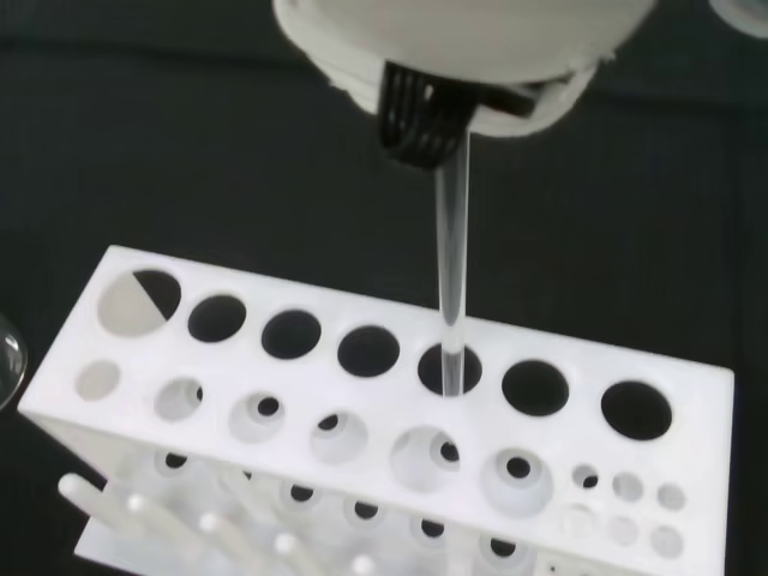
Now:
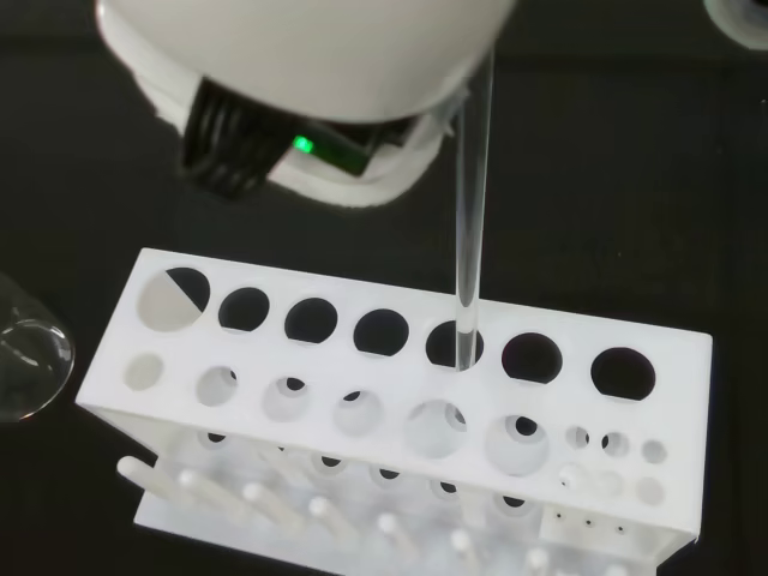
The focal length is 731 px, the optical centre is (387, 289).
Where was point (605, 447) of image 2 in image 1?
[616, 489]
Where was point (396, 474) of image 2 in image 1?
[374, 511]
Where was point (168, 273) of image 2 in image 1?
[135, 275]
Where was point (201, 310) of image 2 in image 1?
[167, 317]
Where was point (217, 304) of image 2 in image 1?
[188, 310]
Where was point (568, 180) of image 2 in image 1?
[569, 210]
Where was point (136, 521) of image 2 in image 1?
[76, 551]
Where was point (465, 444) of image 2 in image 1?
[457, 478]
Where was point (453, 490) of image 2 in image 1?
[438, 532]
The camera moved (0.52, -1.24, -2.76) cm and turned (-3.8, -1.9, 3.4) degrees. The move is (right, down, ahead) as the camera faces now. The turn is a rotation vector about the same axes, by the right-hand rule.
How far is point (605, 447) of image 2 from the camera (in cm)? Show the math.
In image 1: (616, 489)
Lens distortion: small
With the camera's turn undone = (616, 489) rotated by (3.8, 1.9, -3.4) degrees = (649, 425)
Shift in x = 649 − 605 = 44 px
Pixels from centre = 649 − 387 = 262 px
Depth = (focal length × move right − pixels from centre × move ahead) ÷ shift = (731 × 0.52 − 262 × (-2.76)) ÷ 44 = (380.12 − (-723.12)) ÷ 44 = 1103.24 ÷ 44 = 25.1 cm
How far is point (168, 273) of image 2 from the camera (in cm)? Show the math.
In image 1: (135, 275)
Lens distortion: small
With the camera's turn undone = (135, 275) rotated by (3.8, 1.9, -3.4) degrees = (159, 241)
Shift in y = 241 − 273 = -32 px
Pixels from centre = 241 − 289 = -48 px
Depth = (focal length × move down − pixels from centre × move ahead) ÷ shift = (731 × (-1.24) − (-48) × (-2.76)) ÷ (-32) = (-906.44 − 132.48) ÷ (-32) = -1038.92 ÷ (-32) = 32.5 cm
